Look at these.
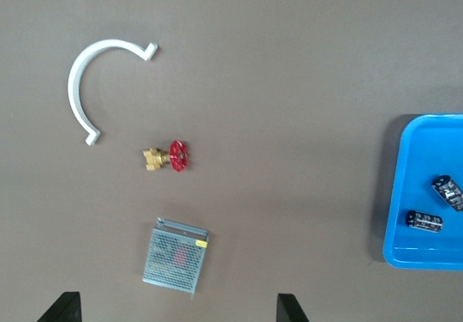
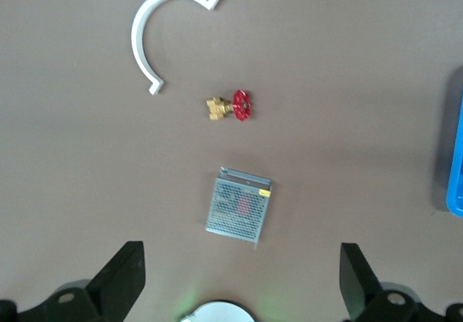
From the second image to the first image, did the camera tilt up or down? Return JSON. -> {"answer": "up"}
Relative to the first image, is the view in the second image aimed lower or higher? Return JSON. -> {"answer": "lower"}
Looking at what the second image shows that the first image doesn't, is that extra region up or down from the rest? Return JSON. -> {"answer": "down"}
